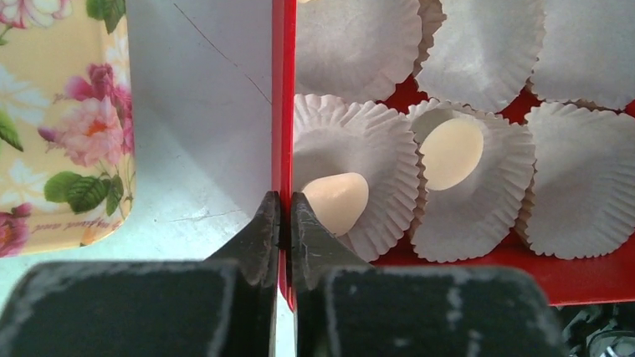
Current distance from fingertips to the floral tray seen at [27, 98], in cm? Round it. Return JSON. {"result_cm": 11}
